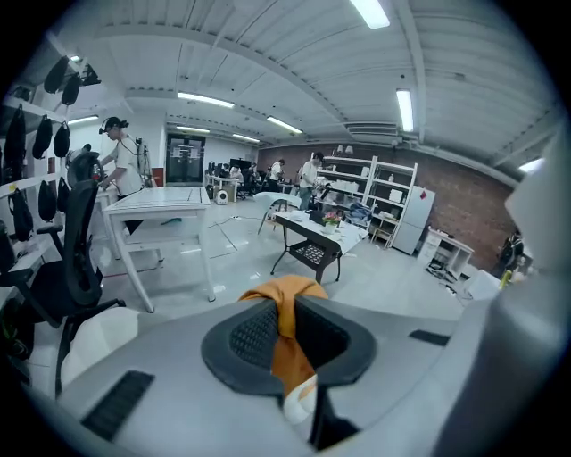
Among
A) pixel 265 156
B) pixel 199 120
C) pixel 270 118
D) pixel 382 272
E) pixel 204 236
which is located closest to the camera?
pixel 204 236

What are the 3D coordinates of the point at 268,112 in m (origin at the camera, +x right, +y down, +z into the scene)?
(-0.476, -3.435, 3.251)

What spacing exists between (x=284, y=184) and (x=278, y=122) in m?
2.49

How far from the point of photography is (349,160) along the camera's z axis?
327.6 centimetres

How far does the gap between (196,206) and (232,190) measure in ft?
12.85

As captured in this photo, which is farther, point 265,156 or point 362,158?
point 265,156

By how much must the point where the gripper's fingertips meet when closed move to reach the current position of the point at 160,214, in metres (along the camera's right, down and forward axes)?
(-0.646, -0.127, 0.439)

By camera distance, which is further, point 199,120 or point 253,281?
point 199,120

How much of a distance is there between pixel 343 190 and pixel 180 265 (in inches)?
153.41

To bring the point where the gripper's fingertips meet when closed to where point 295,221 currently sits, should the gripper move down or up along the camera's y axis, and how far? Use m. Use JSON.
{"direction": "up", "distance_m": 0.109}

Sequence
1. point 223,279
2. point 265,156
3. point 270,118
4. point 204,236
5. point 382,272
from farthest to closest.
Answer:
1. point 265,156
2. point 270,118
3. point 382,272
4. point 223,279
5. point 204,236

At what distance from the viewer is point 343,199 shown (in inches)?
139.15

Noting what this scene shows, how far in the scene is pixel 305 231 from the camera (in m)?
0.97

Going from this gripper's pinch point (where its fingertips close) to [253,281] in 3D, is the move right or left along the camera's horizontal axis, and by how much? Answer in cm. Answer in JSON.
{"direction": "left", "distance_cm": 30.8}

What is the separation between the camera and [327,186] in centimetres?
335.1

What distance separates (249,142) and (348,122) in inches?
177.04

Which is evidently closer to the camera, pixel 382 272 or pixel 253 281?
pixel 253 281

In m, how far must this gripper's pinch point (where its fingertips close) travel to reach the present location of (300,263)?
1.63

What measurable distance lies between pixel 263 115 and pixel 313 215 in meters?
4.12

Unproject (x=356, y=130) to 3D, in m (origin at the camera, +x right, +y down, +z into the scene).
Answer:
(1.948, -2.656, 2.914)

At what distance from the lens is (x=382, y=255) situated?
2.26 meters

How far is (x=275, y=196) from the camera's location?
181.8 cm

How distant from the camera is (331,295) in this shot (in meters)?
1.22

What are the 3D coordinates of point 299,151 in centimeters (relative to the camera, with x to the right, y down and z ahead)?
(61.9, -319.1, 507.3)

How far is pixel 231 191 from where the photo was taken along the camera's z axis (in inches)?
163.27

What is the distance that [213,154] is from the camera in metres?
4.95

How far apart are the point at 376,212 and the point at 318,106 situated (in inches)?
113.50
